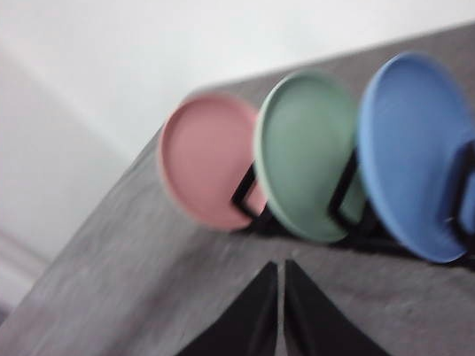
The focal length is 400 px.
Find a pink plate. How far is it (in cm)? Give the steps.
Location: (206, 139)
Edges: (202, 222), (209, 94)
Span in the image = √((209 − 202)² + (222 − 94)²) = 128 px
Actual span ≈ 18.5 cm
Depth = focal length × actual span ÷ span in the image = 400 × 18.5 ÷ 128 = 57.8 cm
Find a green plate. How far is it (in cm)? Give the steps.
Location: (306, 124)
Edges: (295, 234), (311, 71)
Span in the image = √((311 − 295)² + (234 − 71)²) = 164 px
Actual span ≈ 18.3 cm
Depth = focal length × actual span ÷ span in the image = 400 × 18.3 ÷ 164 = 44.6 cm
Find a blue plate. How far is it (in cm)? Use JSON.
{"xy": [416, 122], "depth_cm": 40.8}
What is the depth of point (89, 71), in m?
1.325
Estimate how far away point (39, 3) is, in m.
1.150
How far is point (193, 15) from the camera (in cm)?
94.3
